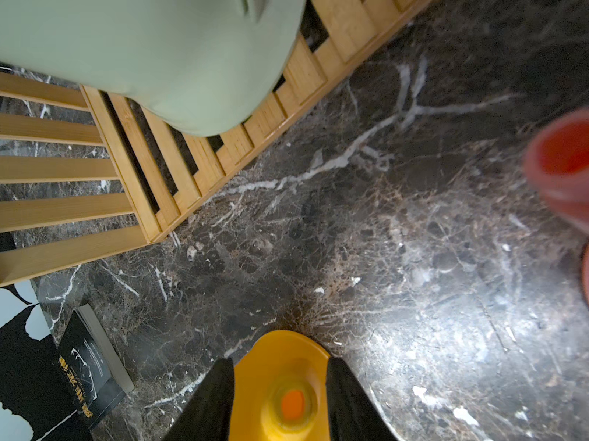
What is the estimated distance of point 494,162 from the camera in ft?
0.45

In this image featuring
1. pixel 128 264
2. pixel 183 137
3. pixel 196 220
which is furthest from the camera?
pixel 128 264

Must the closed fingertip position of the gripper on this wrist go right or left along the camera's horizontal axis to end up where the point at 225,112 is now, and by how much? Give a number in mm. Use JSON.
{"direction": "left", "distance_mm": 37}

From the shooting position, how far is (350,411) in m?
0.07

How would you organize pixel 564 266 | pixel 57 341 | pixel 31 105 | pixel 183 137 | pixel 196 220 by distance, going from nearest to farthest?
pixel 564 266 < pixel 183 137 < pixel 196 220 < pixel 31 105 < pixel 57 341

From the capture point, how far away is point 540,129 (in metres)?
0.13

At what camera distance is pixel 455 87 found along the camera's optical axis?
139 millimetres

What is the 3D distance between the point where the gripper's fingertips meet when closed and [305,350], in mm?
114

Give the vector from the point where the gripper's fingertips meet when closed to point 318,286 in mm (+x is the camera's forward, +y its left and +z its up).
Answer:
(97, -24, 6)

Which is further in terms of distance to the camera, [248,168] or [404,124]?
[248,168]

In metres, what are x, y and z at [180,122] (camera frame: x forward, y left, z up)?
(0.156, 0.074, 0.059)

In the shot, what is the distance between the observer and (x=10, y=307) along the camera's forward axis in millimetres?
463

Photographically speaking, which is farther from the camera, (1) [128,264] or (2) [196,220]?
(1) [128,264]

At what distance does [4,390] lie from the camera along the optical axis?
416mm

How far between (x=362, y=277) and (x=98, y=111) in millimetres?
291

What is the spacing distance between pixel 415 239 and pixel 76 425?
711 mm

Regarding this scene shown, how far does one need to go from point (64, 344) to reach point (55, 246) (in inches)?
14.19

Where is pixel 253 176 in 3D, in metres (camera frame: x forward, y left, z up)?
(0.201, 0.034, 0.033)

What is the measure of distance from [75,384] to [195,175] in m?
0.49

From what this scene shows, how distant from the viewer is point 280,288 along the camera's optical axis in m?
0.21

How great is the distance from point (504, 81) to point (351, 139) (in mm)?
76

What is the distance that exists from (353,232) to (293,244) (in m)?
0.05

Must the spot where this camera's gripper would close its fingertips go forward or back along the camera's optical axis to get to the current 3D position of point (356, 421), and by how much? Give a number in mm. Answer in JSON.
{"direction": "back", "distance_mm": 30}

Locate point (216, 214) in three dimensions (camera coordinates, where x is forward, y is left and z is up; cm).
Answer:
(22.4, 7.3, 0.4)

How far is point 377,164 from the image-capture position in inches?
6.32

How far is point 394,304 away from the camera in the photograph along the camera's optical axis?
0.17 metres
